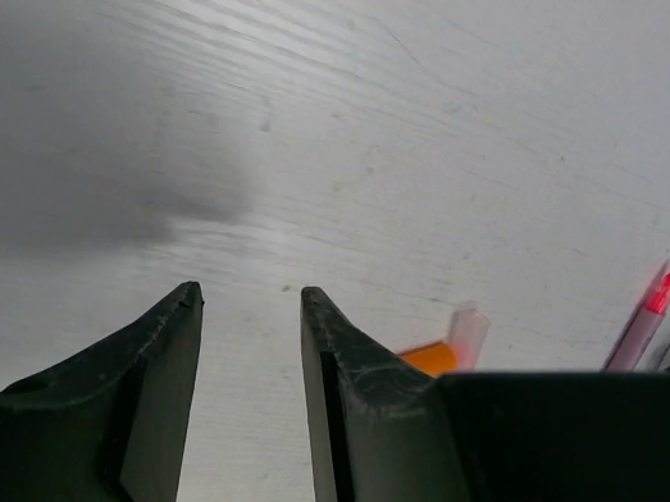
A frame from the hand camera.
Prompt: what sideways move puts the gripper in line with the pen at (630, 345)? Roughly is fine.
Response: 8 inches to the right

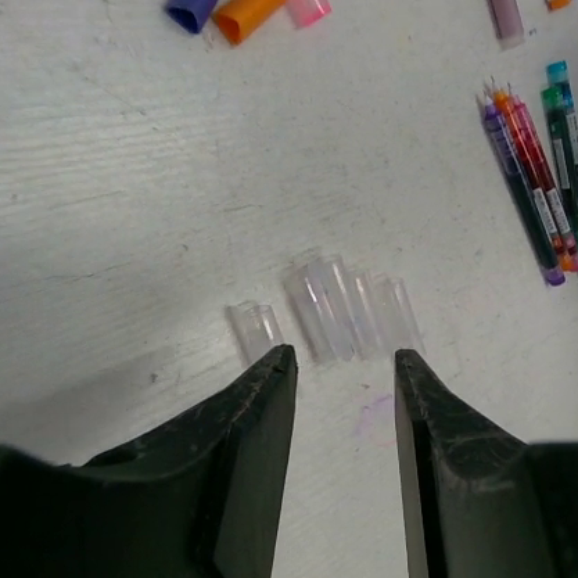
Prompt: what sideways move puts the gripper in line with the blue pen at (557, 72)? Roughly is fine.
Response: 5 inches to the right

